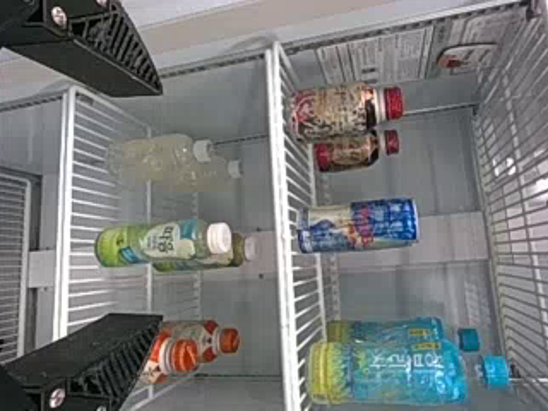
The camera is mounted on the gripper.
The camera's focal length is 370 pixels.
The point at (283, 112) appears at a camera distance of 17.3 inches.
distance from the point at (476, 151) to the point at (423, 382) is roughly 17.6 inches
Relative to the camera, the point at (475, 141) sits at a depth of 25.4 inches.
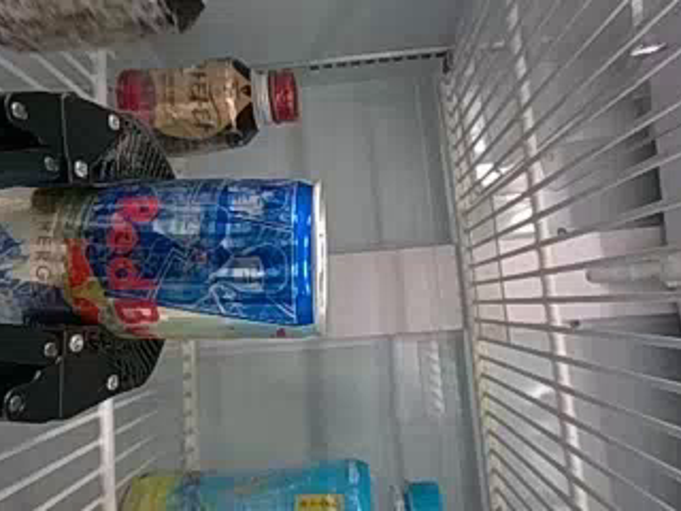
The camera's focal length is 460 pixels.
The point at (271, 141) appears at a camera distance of 19.4 inches.
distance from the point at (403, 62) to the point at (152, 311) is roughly 16.2 inches
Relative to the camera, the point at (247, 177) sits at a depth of 19.3 inches.
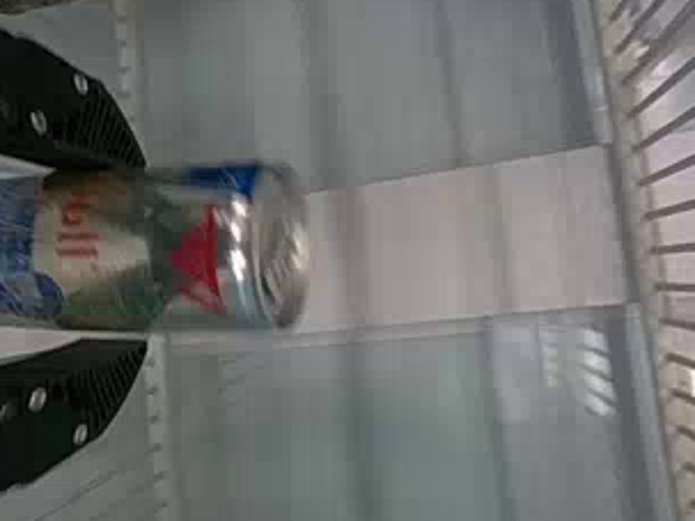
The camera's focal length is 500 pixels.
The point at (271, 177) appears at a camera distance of 5.9 inches.
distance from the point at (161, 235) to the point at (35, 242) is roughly 1.6 inches
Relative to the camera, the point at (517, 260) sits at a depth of 10.9 inches.
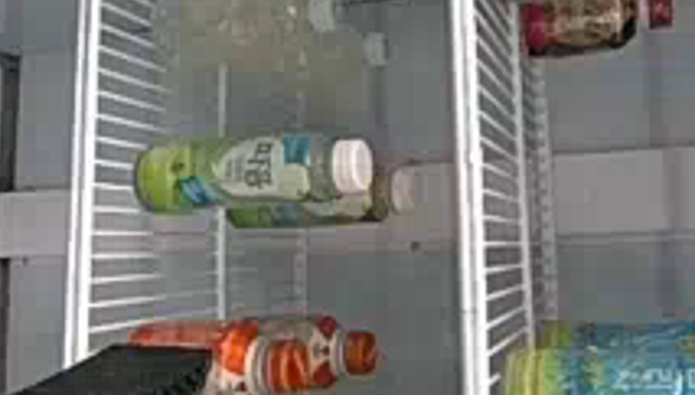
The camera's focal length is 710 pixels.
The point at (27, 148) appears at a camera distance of 40.7 inches.
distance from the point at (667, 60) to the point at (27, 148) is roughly 32.8 inches
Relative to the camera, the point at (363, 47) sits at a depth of 26.0 inches.
